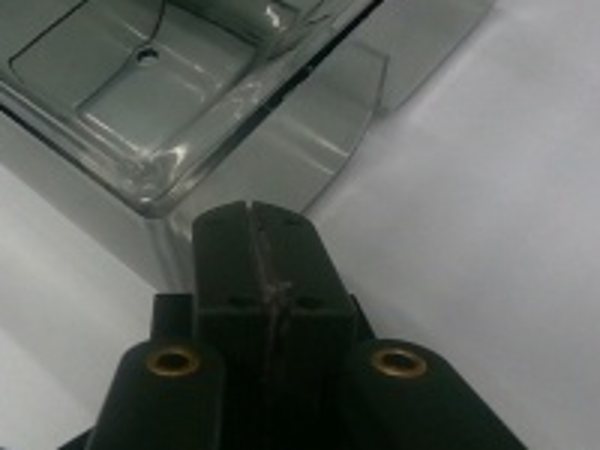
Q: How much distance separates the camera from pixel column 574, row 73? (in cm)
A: 16.7
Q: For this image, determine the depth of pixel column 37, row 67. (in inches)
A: 6.4
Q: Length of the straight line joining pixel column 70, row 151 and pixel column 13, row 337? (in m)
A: 0.053
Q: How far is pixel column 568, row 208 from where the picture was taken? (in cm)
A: 14.7
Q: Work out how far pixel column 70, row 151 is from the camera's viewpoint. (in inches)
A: 3.7
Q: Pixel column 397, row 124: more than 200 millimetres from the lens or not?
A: No.
